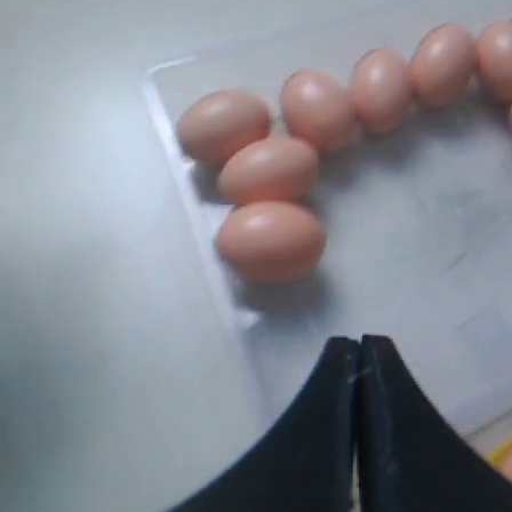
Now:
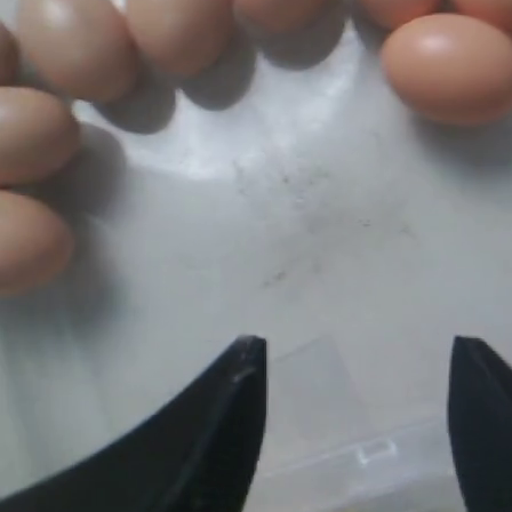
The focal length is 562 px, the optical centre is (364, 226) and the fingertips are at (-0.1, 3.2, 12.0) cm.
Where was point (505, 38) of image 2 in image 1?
out of view
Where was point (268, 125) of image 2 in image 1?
[430, 168]
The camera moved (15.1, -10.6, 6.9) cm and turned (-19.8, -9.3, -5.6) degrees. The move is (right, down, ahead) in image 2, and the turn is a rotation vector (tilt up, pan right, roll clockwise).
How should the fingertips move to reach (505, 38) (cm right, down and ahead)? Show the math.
Same point in image 1: out of view, so can't triangulate
Estimated depth ≈ 21.5 cm
Right of the camera = (x - centre x) × depth / focal length = (505 - 364) × 21.5 / 562 = 5.4 cm
Down from the camera = (y - centre y) × depth / focal length = (38 - 226) × 21.5 / 562 = -7.2 cm
Offset = (right, down, depth) - fingertips = (5.4, -7.2, 21.5) - (-0.1, 3.2, 12.0) = (5.5, -10.4, 9.5) cm
If I closed now, would that point be between the fingertips? no
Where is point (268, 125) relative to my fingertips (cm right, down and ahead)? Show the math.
Same point in image 1: (430, 168)
Lens distortion: small
Without the rotation = (430, 168) rotated by (19.8, 9.3, 5.6) degrees = (555, -38)
Parallax in x = 555 - 268 = 287 px
Pixels from centre = 555 - 364 = 191 px
Depth = (focal length × move right - pixels from centre × move ahead) / parallax = (562 × 15.1 - 191 × 6.9) / 287 = (8486.2 - 1317.9) / 287 = 7168.3 / 287 = 25.0 cm
Right of the camera = (x - centre x) × depth / focal length = (268 - 364) × 25.0 / 562 = -4.3 cm
Down from the camera = (y - centre y) × depth / focal length = (125 - 226) × 25.0 / 562 = -4.5 cm
Offset = (right, down, depth) - fingertips = (-4.3, -4.5, 25.0) - (-0.1, 3.2, 12.0) = (-4.2, -7.7, 13.0) cm
If I closed now, would that point be between the fingertips? no
